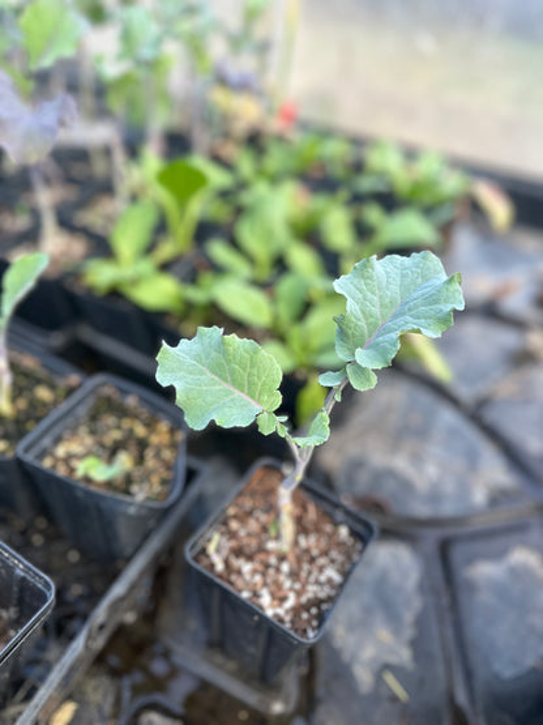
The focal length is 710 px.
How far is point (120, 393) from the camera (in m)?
0.41
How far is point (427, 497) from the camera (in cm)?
48.1
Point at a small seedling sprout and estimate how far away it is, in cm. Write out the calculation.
Location: (358, 346)
Edges: (188, 425), (457, 276)
Apparent span = sqrt((457 - 188)^2 + (425 - 276)^2) = 308 px
Physical span ≈ 12.3 cm
Distance from the camera = focal length * physical span / apparent span = 710 * 12.3 / 308 = 28.4 cm
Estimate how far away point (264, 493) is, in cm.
37.4
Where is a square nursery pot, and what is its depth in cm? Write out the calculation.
Location: (248, 618)
Edges: (227, 655), (321, 490)
Apparent span = sqrt((321 - 227)^2 + (655 - 490)^2) = 190 px
Physical span ≈ 9.3 cm
Distance from the camera = focal length * physical span / apparent span = 710 * 9.3 / 190 = 34.8 cm
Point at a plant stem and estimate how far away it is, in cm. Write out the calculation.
Location: (299, 473)
Edges: (282, 549), (343, 375)
Apparent span = sqrt((343 - 282)^2 + (549 - 375)^2) = 184 px
Physical span ≈ 8.5 cm
Distance from the camera = focal length * physical span / apparent span = 710 * 8.5 / 184 = 32.8 cm
